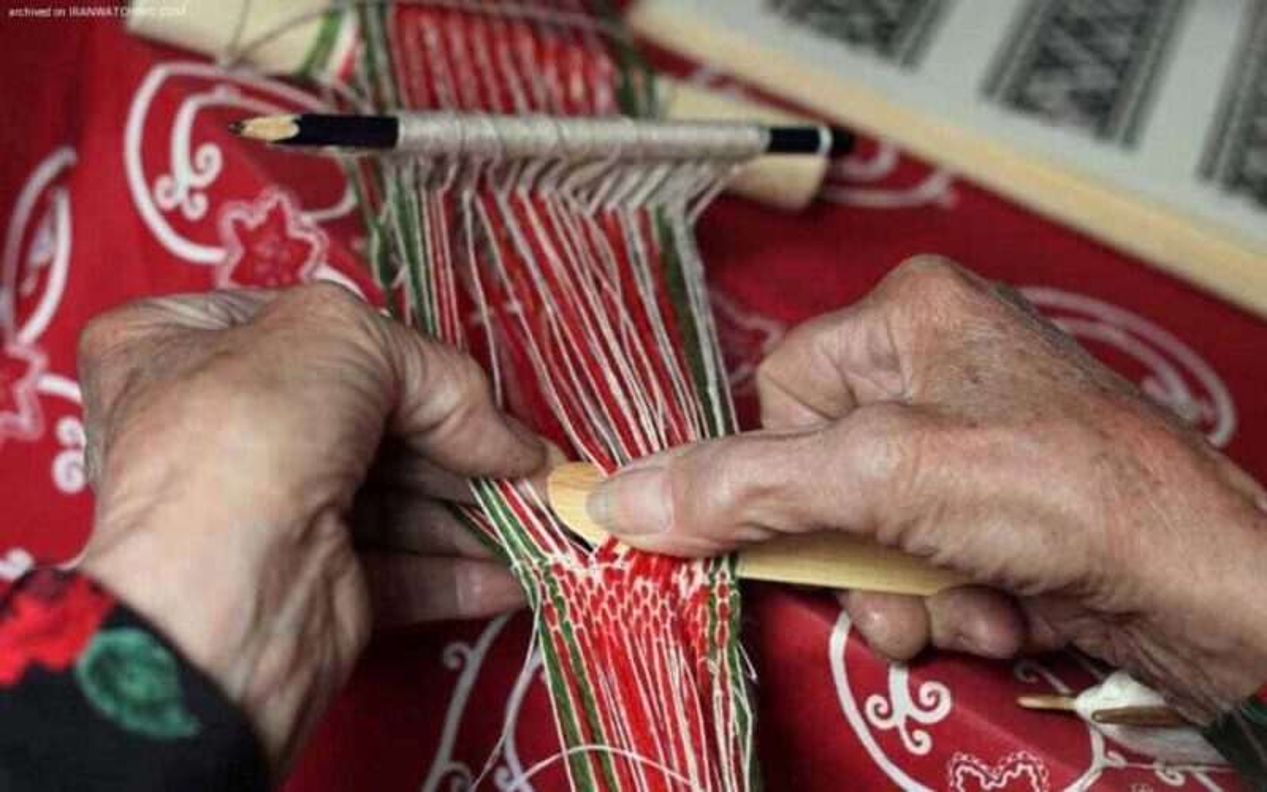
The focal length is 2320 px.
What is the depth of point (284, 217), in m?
0.601
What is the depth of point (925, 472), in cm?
48.0
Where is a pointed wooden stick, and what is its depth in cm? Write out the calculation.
Location: (779, 552)
Edges: (551, 495), (963, 583)
Size in pixels = sqrt((963 - 551)^2 + (583 - 495)^2) = 421 px
Physical size: about 9.5 cm
Distance = focal length * physical size / size in pixels = 2320 * 9.5 / 421 = 52.4 cm
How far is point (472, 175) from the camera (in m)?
0.580
